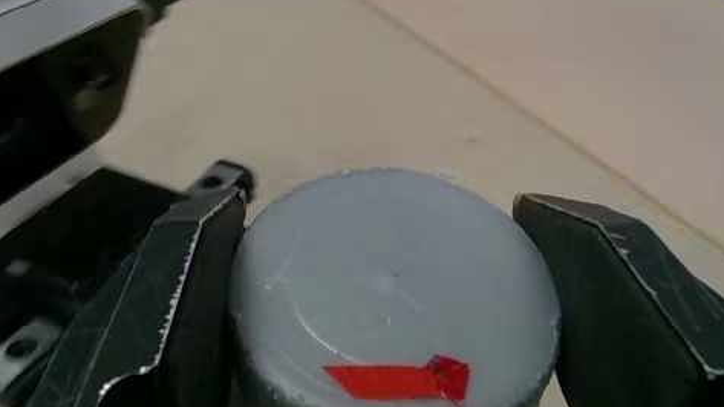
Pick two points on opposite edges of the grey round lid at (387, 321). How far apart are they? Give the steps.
Actual size: about 4.4 cm
Edge pixels: (232, 271), (551, 375)
Apparent size = sqrt((551 - 232)^2 + (375 - 271)^2) = 336 px
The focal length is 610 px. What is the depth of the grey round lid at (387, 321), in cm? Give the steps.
Distance = focal length * actual size / apparent size = 610 * 4.4 / 336 = 8.0 cm
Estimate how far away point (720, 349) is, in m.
0.060
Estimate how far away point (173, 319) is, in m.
0.064
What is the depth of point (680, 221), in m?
0.330
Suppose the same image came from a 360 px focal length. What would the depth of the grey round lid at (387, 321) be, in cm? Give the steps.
Distance = focal length * actual size / apparent size = 360 * 4.4 / 336 = 4.7 cm
